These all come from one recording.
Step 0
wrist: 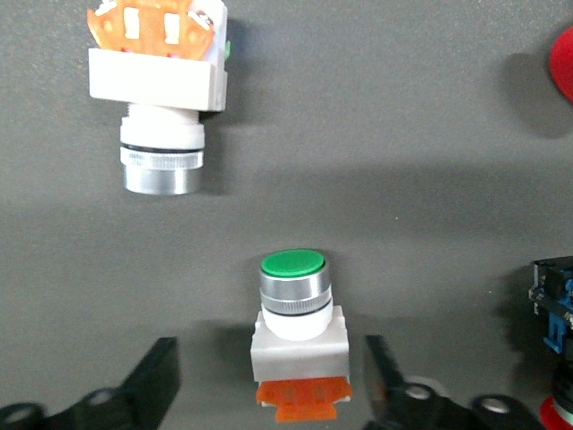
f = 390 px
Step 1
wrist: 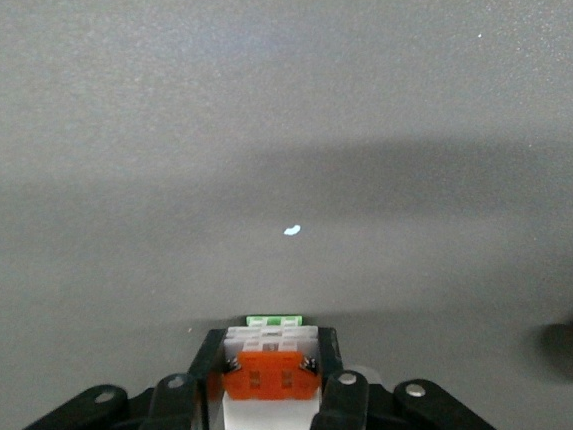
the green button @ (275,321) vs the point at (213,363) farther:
the green button @ (275,321)
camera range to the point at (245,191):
16.0 cm
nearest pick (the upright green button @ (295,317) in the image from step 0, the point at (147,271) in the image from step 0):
the upright green button @ (295,317) in the image from step 0
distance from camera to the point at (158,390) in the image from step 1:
11.5 cm
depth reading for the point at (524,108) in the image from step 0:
14.6 cm
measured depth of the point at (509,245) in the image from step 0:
16.0 cm
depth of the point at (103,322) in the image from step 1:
17.9 cm
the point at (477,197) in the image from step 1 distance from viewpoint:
15.5 cm
